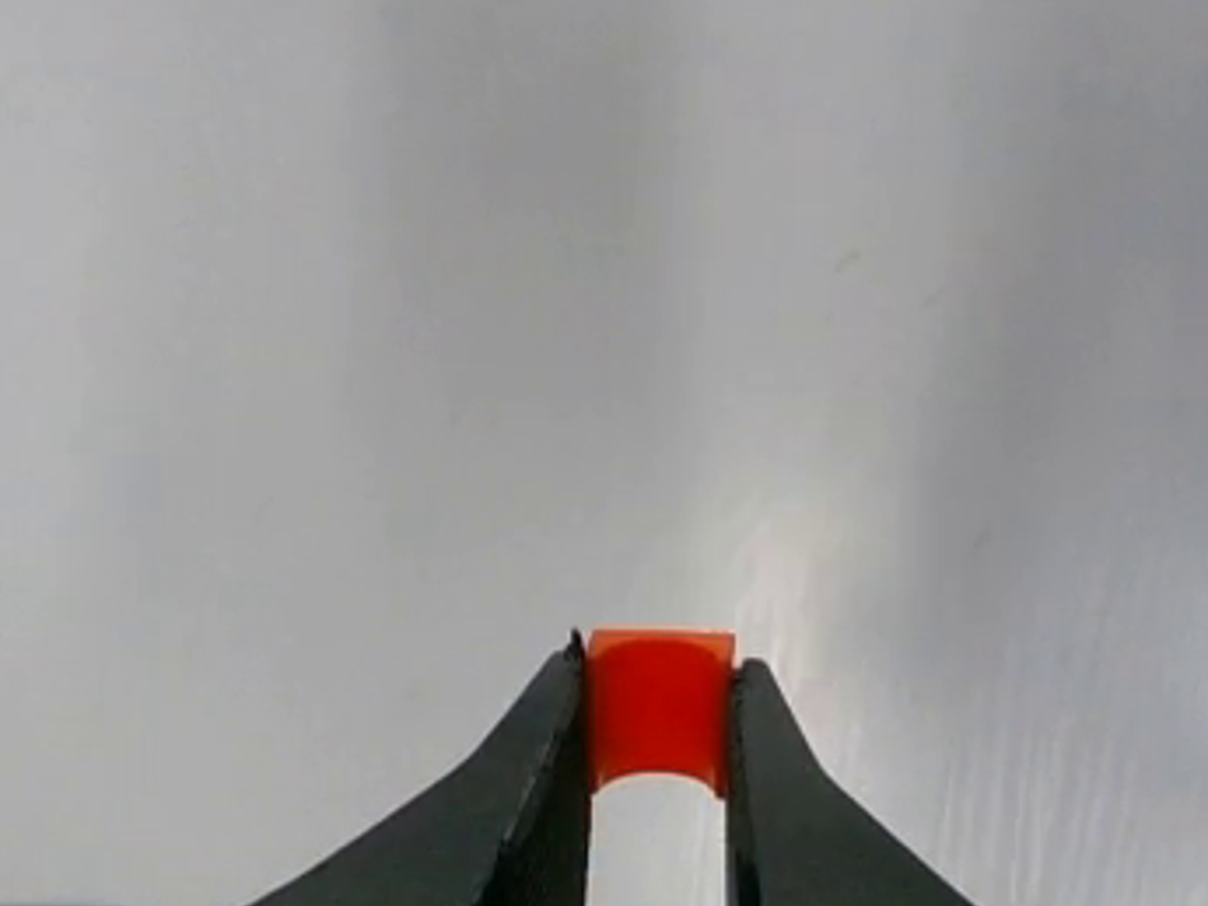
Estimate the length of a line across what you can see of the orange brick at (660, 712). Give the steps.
Actual size ≈ 1.6 cm
Opposite edges: (660, 631), (660, 774)
Size in pixels = 774 - 631 = 143 px
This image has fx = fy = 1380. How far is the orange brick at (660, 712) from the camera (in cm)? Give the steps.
Depth = focal length * actual size / size in pixels = 1380 * 1.6 / 143 = 15.4 cm
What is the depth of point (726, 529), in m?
0.353
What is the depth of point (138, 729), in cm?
38.9
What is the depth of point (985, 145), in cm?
33.4
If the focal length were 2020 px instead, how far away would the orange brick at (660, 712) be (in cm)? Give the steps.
Depth = focal length * actual size / size in pixels = 2020 * 1.6 / 143 = 22.6 cm
